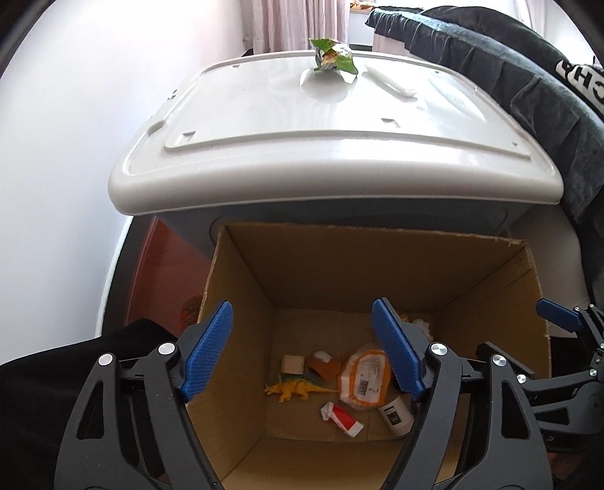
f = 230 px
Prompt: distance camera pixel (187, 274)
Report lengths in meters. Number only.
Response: 0.525

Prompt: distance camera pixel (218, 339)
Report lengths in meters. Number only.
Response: 0.093

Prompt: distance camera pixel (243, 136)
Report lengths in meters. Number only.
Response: 0.199

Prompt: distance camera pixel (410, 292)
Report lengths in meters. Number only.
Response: 0.324

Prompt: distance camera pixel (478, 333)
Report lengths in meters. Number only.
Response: 0.262

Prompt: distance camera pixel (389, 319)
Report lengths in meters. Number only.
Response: 0.091

